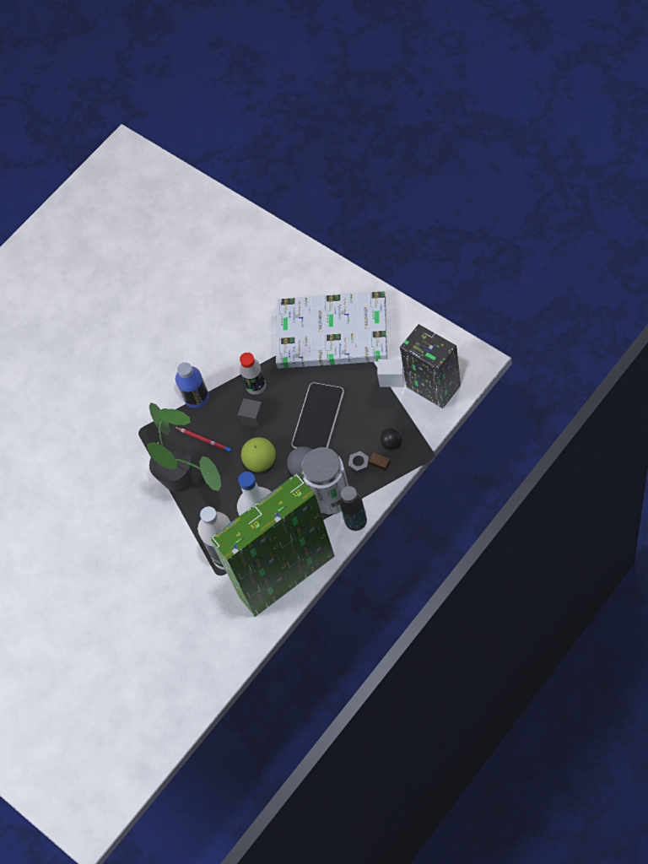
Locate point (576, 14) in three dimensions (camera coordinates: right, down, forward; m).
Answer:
(0.735, -1.213, 4.379)

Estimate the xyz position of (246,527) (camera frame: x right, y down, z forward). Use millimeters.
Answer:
(-139, 172, 2703)

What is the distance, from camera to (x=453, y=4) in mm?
4457

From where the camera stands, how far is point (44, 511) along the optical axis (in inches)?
122.23

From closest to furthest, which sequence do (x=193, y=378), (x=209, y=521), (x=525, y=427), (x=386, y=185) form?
(x=209, y=521) → (x=193, y=378) → (x=525, y=427) → (x=386, y=185)

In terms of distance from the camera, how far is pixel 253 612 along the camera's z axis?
114.87 inches

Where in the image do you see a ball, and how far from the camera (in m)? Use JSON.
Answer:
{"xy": [391, 438], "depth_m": 3.033}

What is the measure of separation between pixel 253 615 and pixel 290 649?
68.2cm

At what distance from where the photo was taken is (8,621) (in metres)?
3.00

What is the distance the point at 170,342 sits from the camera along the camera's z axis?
325.5 cm

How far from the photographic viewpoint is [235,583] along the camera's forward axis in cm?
282.7

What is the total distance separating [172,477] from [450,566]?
0.91 m

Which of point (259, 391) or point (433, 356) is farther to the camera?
point (259, 391)

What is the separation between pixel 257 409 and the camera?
10.183ft

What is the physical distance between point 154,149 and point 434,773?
5.088 feet

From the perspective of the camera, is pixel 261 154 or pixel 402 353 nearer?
pixel 402 353

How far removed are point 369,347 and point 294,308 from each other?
0.19 metres

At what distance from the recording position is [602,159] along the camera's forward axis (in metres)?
4.13

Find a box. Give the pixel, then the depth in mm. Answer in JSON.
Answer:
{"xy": [430, 365], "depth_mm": 2957}
